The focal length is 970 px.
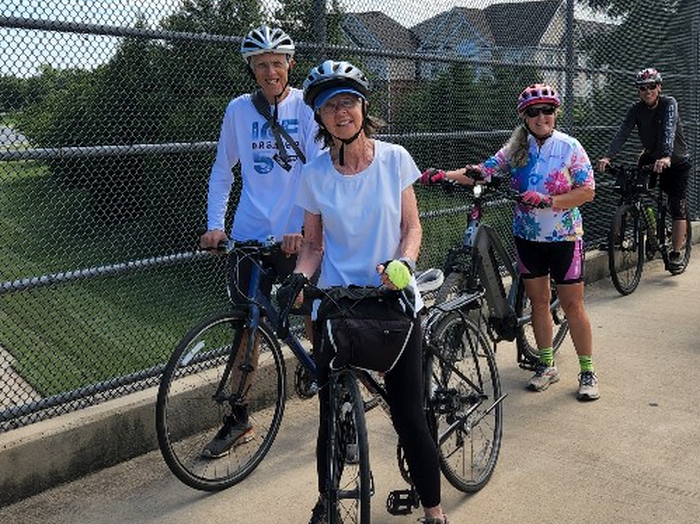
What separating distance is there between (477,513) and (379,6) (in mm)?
3591

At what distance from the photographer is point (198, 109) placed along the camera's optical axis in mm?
5552

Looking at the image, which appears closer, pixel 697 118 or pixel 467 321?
pixel 467 321

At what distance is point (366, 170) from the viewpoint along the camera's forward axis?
11.7 ft

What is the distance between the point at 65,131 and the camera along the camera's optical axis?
16.2ft

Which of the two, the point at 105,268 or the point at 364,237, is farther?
the point at 105,268

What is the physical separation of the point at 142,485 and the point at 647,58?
8030 millimetres

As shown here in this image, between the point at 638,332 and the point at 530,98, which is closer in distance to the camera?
the point at 530,98

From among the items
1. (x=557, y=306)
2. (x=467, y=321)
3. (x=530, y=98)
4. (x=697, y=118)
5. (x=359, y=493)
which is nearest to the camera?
(x=359, y=493)

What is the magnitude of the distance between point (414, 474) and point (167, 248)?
2441 mm

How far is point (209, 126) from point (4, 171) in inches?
49.3

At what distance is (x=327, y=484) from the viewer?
353cm

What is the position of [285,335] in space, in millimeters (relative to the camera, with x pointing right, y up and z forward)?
(-274, -317, 4348)

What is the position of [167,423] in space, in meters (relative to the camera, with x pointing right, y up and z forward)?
(-0.87, -0.77, 4.90)

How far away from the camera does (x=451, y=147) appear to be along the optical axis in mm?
7527

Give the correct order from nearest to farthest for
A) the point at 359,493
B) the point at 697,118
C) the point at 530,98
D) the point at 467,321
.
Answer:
1. the point at 359,493
2. the point at 467,321
3. the point at 530,98
4. the point at 697,118

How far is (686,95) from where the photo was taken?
37.8ft

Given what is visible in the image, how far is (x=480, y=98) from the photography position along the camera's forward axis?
25.7 feet

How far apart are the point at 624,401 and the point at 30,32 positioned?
381 cm

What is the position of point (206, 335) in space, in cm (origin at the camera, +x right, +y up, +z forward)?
(-67, -34, 480)

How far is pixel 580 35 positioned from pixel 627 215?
6.21 feet

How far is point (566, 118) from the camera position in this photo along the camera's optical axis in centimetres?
918

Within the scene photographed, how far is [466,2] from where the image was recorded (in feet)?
24.5
